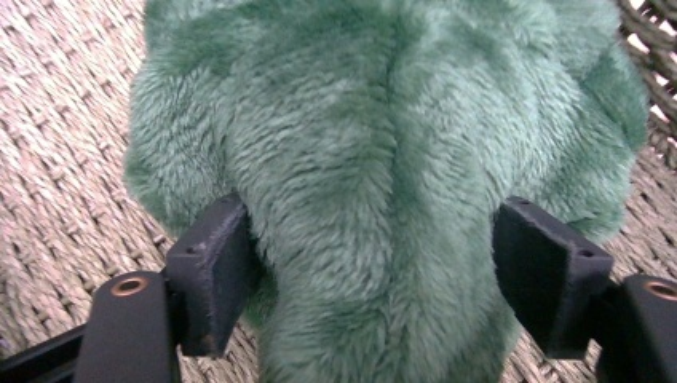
Input: Which of the two, pixel (x=261, y=238) or pixel (x=633, y=19), is further from the camera? Answer in a sentence.
Output: Pixel (x=633, y=19) is farther.
Input: What's the depth to pixel (x=211, y=259)? Tell me briefly.
Output: Approximately 6.9 centimetres.
Input: Camera distance of pixel (x=67, y=117)? Tell me briefly.
Output: 15.5 centimetres, roughly.
